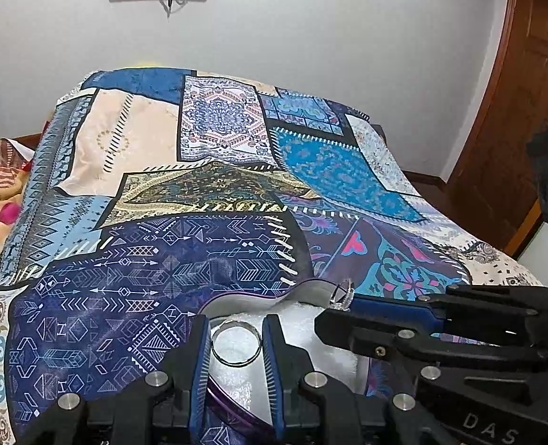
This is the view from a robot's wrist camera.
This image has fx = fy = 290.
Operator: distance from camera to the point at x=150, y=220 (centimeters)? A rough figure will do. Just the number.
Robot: 21
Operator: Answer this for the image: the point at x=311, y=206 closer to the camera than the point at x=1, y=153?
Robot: yes
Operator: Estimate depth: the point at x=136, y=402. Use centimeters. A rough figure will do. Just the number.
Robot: 6
